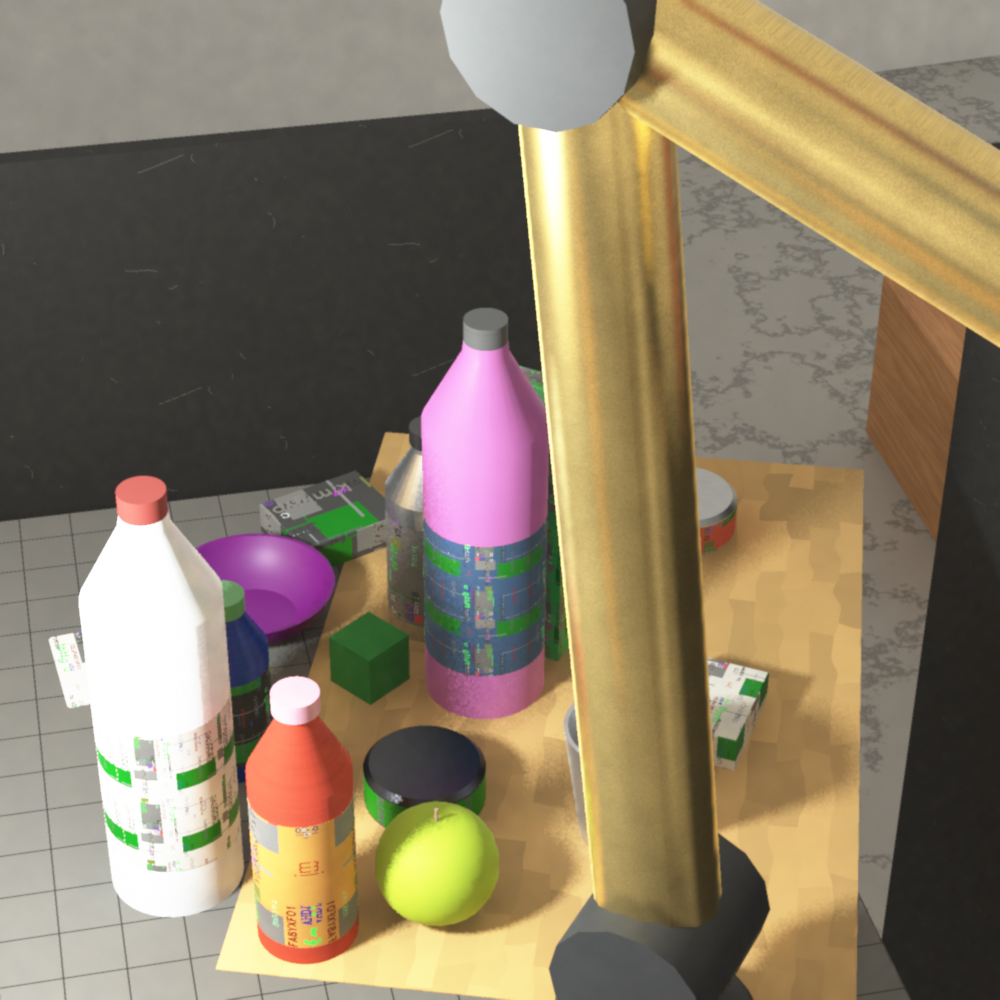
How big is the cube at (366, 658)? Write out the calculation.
Physical size ≈ 6.7 cm
Endpoints: (333, 681), (406, 633)
Apparent size = sqrt((406 - 333)^2 + (681 - 633)^2) = 87 px
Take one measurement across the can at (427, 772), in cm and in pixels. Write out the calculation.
Physical size ≈ 8.4 cm
Endpoints: (363, 781), (485, 765)
Apparent size = sqrt((485 - 363)^2 + (781 - 765)^2) = 123 px
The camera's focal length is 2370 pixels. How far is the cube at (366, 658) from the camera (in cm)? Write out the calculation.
Depth = focal length * physical size / apparent size = 2370 * 6.7 / 87 = 182.5 cm
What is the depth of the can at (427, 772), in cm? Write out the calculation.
Depth = focal length * physical size / apparent size = 2370 * 8.4 / 123 = 161.9 cm
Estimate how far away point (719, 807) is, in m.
1.65
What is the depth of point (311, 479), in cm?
220.7
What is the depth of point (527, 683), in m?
1.72
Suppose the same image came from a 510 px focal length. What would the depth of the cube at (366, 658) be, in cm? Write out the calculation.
Depth = focal length * physical size / apparent size = 510 * 6.7 / 87 = 39.3 cm
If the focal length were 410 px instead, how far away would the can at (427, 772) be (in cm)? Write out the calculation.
Depth = focal length * physical size / apparent size = 410 * 8.4 / 123 = 28.0 cm
